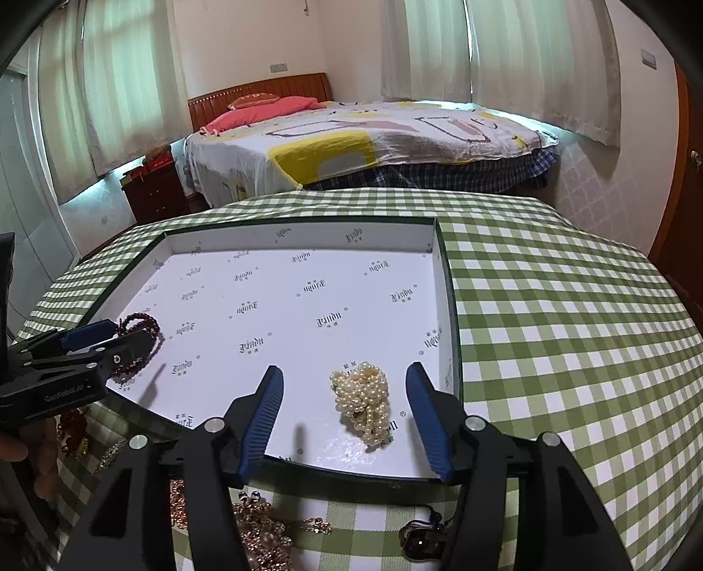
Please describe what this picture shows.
A robotic gripper is positioned over a table covered with a green and white checked cloth, on which a shallow white box lid holds a bundle of pearl-like beads and a dark red beaded item, with more jewellery nearby and a bed in the background.
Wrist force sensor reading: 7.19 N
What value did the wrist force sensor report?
7.19 N
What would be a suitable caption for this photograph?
Gripper facing beaded jewellery on a checked tablecloth in a bedroom.
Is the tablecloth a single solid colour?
No, it is checked.
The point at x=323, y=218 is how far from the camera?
0.26 meters.
